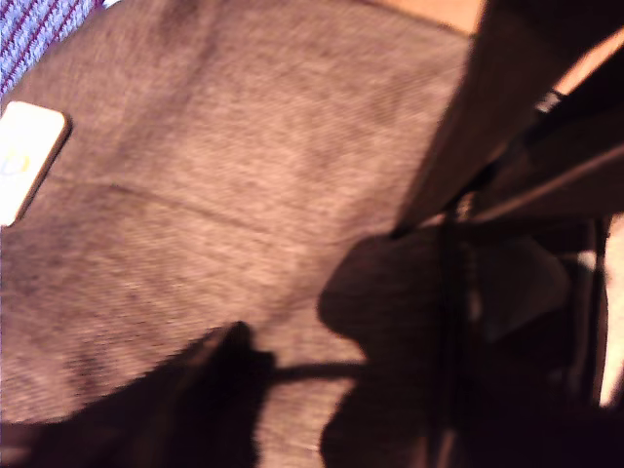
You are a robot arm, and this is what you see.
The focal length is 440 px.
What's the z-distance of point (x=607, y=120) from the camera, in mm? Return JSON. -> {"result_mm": 83}
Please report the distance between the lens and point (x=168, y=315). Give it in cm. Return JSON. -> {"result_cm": 15.8}
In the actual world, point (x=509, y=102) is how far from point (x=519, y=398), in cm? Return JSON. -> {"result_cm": 5.6}
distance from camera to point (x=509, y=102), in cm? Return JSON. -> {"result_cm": 7.7}
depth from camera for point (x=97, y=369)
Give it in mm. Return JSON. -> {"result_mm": 154}
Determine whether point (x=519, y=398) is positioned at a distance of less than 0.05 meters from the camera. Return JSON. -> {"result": false}
